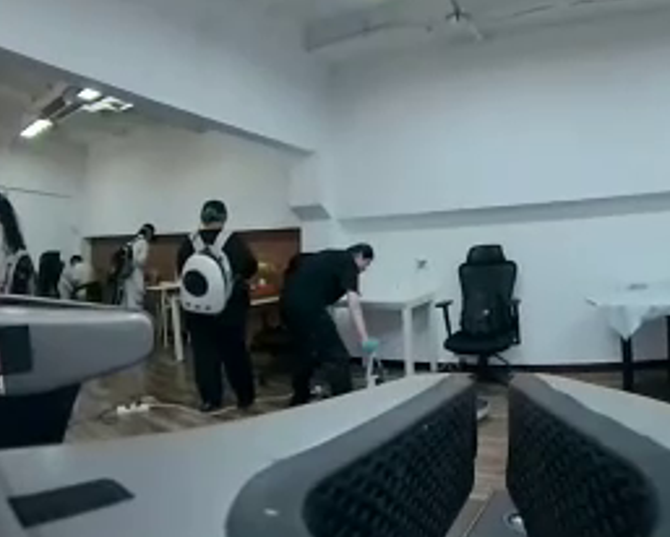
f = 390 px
Measured from the camera, the spot at pixel (251,168) is 5.2 metres away.
In camera coordinates, the spot at pixel (629,175) has a depth of 2.6 metres.
Of the spot at pixel (457,235) and the spot at pixel (611,142), the one with the larger depth is the spot at pixel (457,235).
The distance from the camera to the spot at pixel (157,220) comes out to 6.4 metres.
